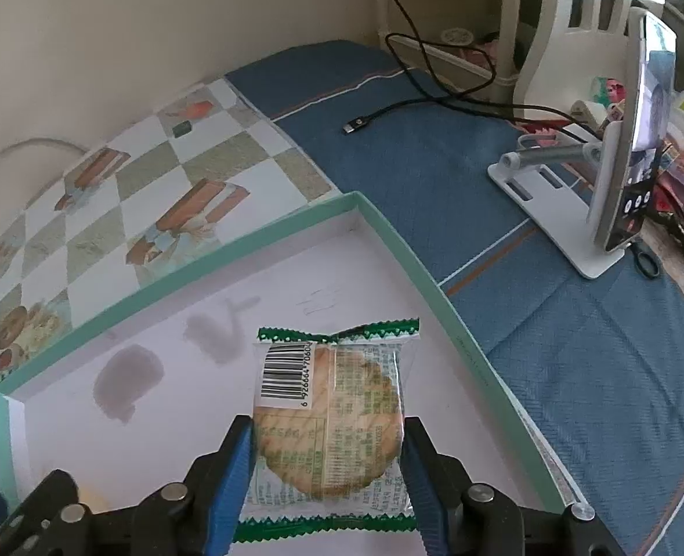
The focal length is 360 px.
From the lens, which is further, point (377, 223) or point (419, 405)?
point (377, 223)

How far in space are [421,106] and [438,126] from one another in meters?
0.038

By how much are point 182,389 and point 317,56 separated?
0.411 m

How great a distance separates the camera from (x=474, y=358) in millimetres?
150

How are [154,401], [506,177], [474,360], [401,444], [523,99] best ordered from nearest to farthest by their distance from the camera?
[401,444] < [474,360] < [154,401] < [506,177] < [523,99]

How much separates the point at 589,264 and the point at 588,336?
0.173 feet

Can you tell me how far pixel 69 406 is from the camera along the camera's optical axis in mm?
172

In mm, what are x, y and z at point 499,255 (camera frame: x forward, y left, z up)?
(210, -99, 16)

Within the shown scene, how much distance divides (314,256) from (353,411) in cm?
12.5

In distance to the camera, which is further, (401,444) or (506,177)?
(506,177)

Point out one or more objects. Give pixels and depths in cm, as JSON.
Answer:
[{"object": "cracker packet", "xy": [332, 421], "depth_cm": 10.2}, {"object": "box", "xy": [224, 261], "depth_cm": 19.6}]

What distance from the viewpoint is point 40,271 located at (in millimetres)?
247

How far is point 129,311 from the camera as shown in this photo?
0.185m

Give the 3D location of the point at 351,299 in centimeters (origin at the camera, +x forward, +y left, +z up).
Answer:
(19.7, -0.5, -1.2)

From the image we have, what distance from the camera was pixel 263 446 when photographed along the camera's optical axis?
3.92 inches

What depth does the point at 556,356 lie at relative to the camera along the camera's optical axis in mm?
172

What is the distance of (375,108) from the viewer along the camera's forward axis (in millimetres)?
307

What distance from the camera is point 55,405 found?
0.567ft
